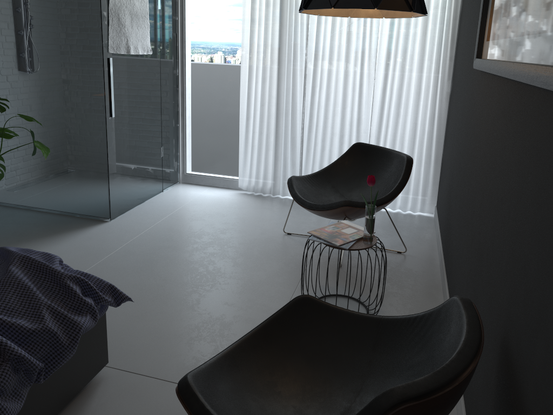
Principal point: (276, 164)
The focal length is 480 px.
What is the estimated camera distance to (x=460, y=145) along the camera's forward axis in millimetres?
2875

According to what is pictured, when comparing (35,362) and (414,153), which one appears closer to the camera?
(35,362)

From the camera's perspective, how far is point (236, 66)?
4537 mm

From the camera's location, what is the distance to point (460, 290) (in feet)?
7.33

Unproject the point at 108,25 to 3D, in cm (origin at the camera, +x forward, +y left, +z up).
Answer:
(351, 123, 102)

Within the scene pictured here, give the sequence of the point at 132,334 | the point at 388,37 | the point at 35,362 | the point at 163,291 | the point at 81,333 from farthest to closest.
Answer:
the point at 388,37 > the point at 163,291 > the point at 132,334 > the point at 81,333 > the point at 35,362

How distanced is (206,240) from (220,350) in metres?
1.32

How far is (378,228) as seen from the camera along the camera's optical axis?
387 centimetres

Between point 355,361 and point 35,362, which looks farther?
point 355,361

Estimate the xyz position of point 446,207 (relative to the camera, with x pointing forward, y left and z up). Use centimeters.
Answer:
(332, -118, -29)

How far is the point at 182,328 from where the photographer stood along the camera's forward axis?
7.93ft

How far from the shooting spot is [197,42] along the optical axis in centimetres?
459

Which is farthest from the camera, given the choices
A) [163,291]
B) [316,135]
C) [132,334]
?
[316,135]

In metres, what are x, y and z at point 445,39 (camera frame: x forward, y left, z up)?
(3.89, -1.38, 1.02)

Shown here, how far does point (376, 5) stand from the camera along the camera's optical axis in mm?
1984

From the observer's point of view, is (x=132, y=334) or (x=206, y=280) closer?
(x=132, y=334)

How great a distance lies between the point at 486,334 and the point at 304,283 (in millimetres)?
1465

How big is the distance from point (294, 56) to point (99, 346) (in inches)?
115

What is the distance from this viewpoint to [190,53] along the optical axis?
464cm

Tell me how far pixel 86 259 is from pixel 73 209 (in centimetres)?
88

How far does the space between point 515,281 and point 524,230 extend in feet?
0.48

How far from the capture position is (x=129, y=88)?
152 inches

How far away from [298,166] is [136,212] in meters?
1.51
